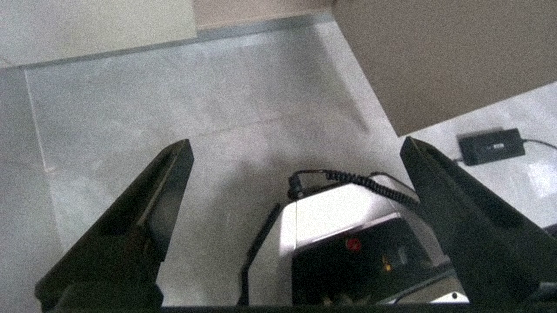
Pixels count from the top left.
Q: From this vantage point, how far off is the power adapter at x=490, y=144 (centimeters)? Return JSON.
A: {"result_cm": 87.2}
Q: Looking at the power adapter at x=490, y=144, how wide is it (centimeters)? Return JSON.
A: {"result_cm": 8.9}
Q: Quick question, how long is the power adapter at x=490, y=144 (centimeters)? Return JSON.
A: {"result_cm": 20.9}
